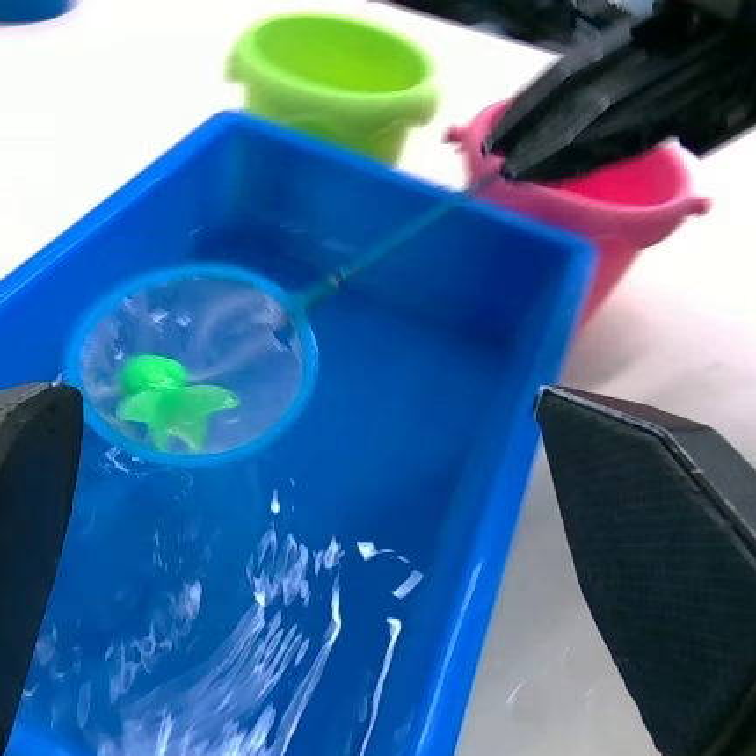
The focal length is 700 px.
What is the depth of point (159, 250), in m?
0.312
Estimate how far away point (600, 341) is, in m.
0.373
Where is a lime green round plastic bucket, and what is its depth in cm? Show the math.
Pixel: (363, 71)
Opposite edges: (238, 41), (432, 113)
Size in pixels = √((432 − 238)² + (113 − 41)²) = 207 px
Real size ≈ 10.9 cm
Depth = focal length × real size ÷ size in pixels = 700 × 10.9 ÷ 207 = 36.9 cm
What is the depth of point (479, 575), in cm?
19.0
